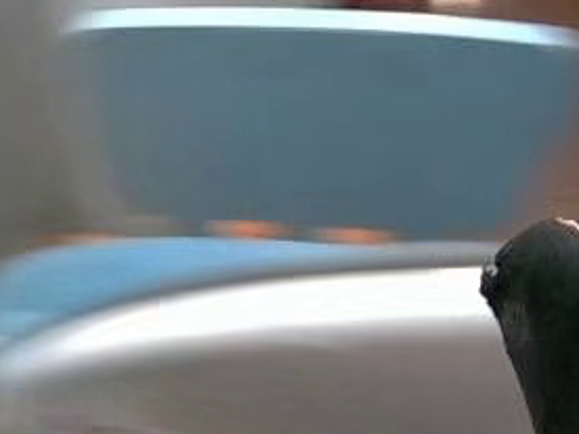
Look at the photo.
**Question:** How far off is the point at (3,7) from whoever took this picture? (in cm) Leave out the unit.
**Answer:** 72.8

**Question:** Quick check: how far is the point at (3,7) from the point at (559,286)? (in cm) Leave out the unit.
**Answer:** 72.3

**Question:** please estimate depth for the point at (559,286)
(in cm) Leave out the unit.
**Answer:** 9.2

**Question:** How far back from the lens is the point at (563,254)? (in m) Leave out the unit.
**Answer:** 0.094

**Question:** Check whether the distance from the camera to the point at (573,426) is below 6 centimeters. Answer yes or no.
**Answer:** no

